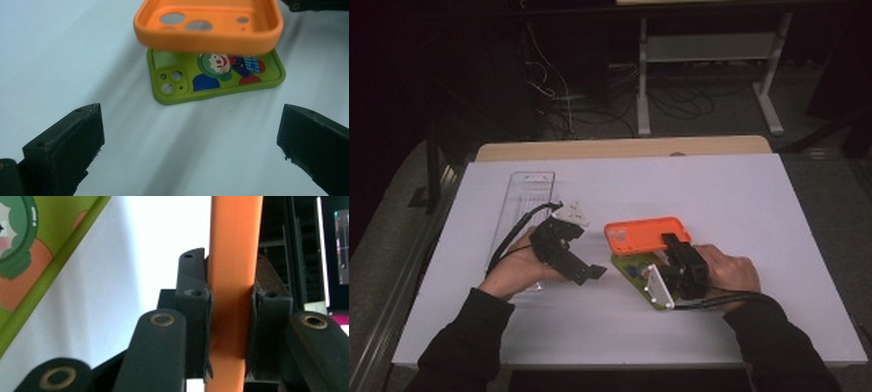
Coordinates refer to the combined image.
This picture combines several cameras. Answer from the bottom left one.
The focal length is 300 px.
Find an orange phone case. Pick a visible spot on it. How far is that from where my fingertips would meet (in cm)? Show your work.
Where the fingertips would meet: pixel (214, 268), depth ≈ 11.2 cm
Orange phone case: pixel (235, 223), depth ≈ 7.7 cm
Ahead = object depth − fingertip depth = 7.7 − 11.2 = -3.5 cm
Right of the fingertips ≈ 0.3 cm
Down from the fingertips ≈ -1.3 cm
Distance = √(ahead² + right² + down²) = √((-3.5)² + 0.3² + (-1.3)²) = 3.7 cm
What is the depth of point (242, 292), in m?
0.082
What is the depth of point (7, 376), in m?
0.116
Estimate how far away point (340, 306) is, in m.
1.505
